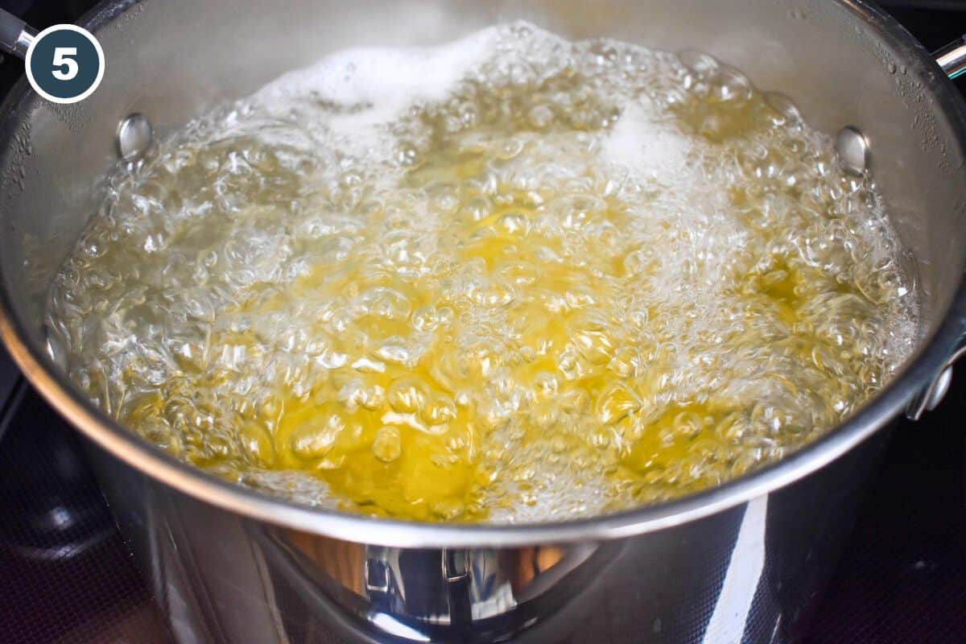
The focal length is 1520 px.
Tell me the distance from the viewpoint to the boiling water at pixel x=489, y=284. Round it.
42 centimetres
